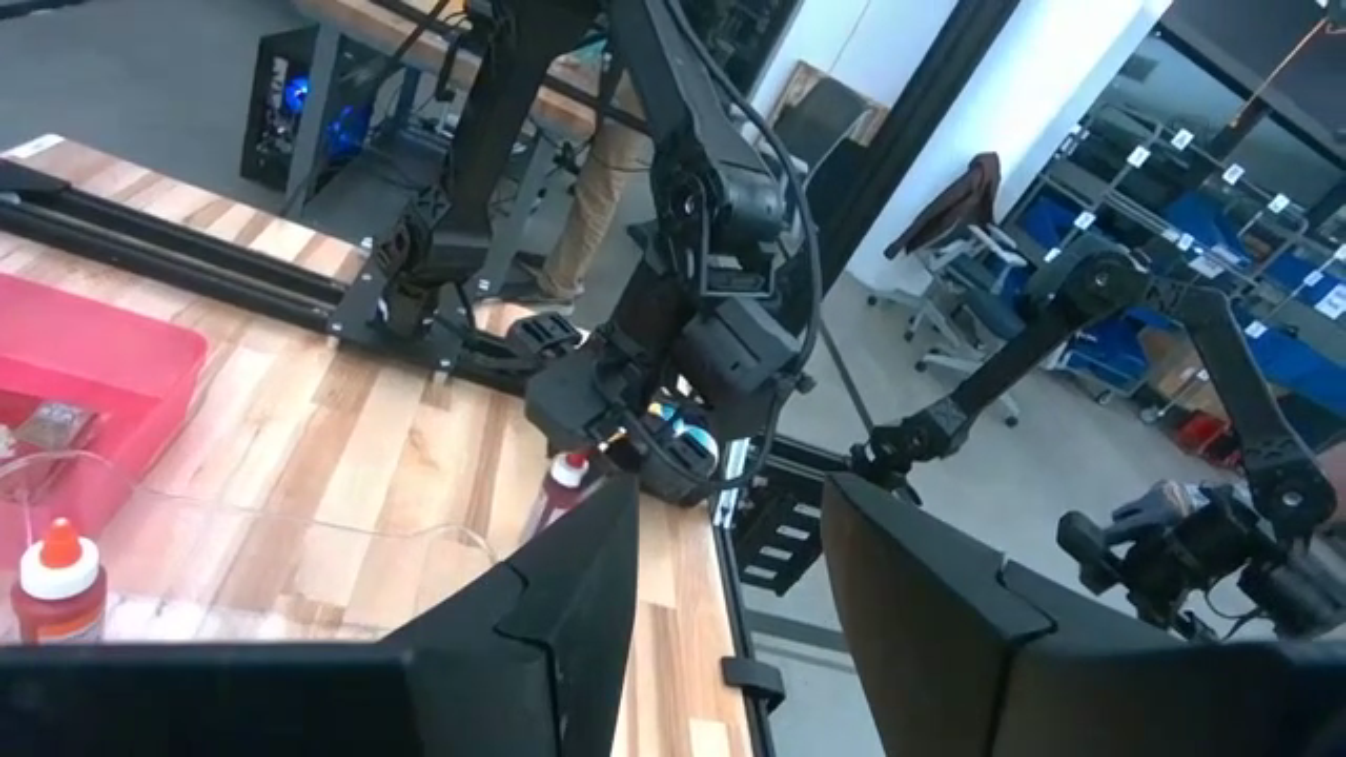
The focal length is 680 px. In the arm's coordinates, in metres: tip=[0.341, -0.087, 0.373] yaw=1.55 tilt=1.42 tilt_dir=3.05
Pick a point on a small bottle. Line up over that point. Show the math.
Small bottle: pixel (57, 596)
Spot straight below the gripper: below the image
Error right in the image: about -0.196 m
Error up in the image: about 0.141 m
Image right, in the arm's axes = (cos(yaw), sin(yaw)) = (cos(1.55), sin(1.55)) = (0.021, 1.000)
Image up, in the arm's axes = (-sin(yaw), cos(yaw)) = (-1.000, 0.021)
Move = error right * image right + error up * image up = -0.196 * (0.021, 1.000) + 0.141 * (-1.000, 0.021) = (-0.145, -0.193) m
Goal = tip + move = (0.341, -0.087) + (-0.145, -0.193) = (0.196, -0.280) m
Length of the move = sqrt((-0.145)^2 + (-0.193)^2) = 0.241 m
Lined up to begin with (within 0.02 m)? 0.241 >= 0.02, so no
